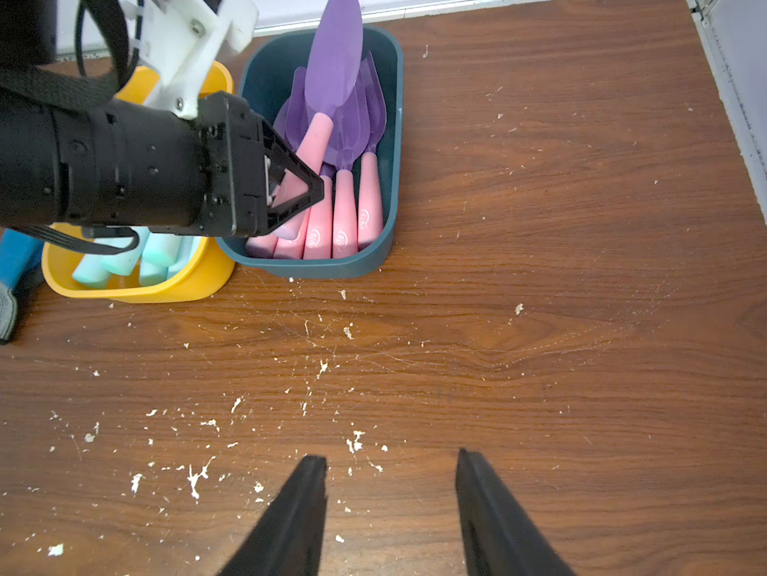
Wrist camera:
The approach depth from the fingertips to the yellow box at (144, 292) is about 17.7 centimeters.
For the fingers to line up with the yellow box at (144, 292), the hand should shift 20.1 centimeters left.
